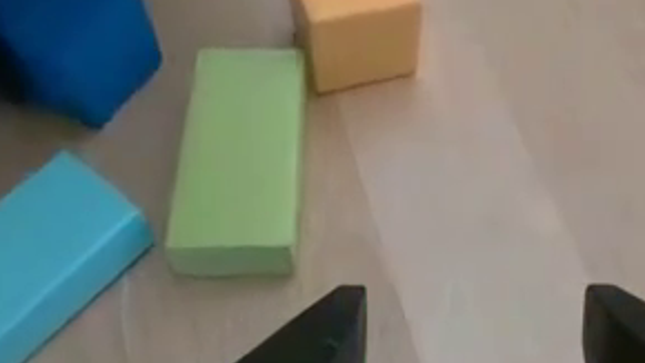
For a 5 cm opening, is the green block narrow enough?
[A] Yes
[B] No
A
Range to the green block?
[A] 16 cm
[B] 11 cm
A
